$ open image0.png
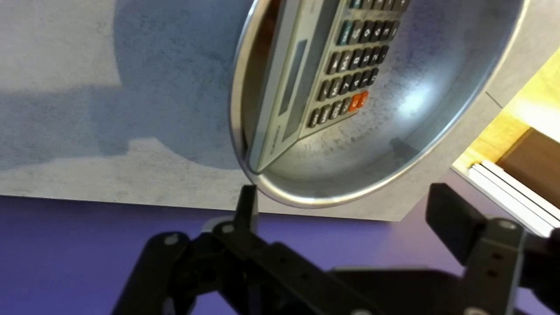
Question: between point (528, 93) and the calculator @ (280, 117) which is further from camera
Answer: Point (528, 93), it's more distant.

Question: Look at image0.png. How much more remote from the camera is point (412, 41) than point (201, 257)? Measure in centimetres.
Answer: Point (412, 41) is 11.0 centimetres farther back.

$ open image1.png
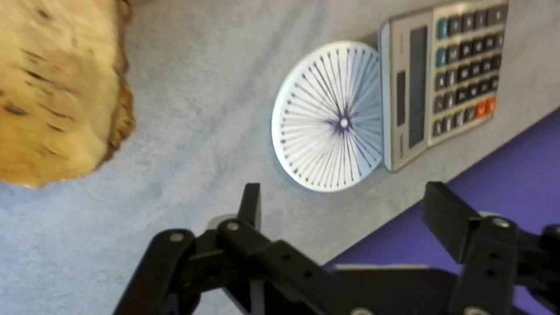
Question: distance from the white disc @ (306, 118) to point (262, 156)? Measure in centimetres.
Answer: It's about 3.8 centimetres.

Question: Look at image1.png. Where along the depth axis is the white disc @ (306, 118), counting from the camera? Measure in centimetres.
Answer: Somewhere near 20.9 centimetres.

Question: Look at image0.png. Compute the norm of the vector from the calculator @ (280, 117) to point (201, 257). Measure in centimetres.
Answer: 7.5 centimetres

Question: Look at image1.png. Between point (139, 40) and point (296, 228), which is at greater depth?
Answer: My answer is point (296, 228).

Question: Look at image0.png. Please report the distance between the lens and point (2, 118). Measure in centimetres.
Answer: Roughly 16.8 centimetres from the viewpoint.

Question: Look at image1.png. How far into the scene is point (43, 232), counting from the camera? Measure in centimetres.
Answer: Estimated at 17.3 centimetres.

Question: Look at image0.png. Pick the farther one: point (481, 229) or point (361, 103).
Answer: Point (361, 103) is the more distant one.

